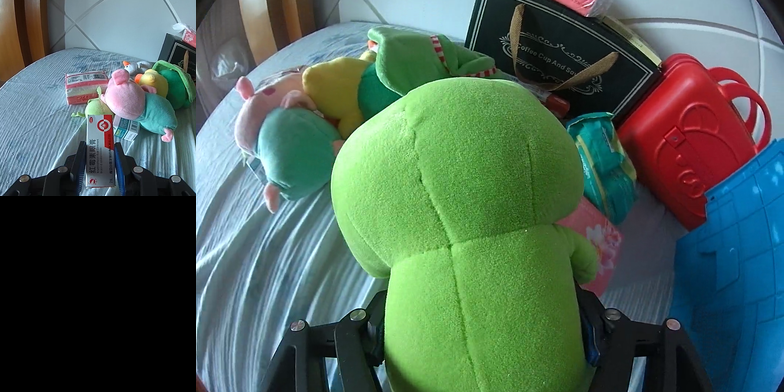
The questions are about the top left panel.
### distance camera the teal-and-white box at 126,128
0.254 m

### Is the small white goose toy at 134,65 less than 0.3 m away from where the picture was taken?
No

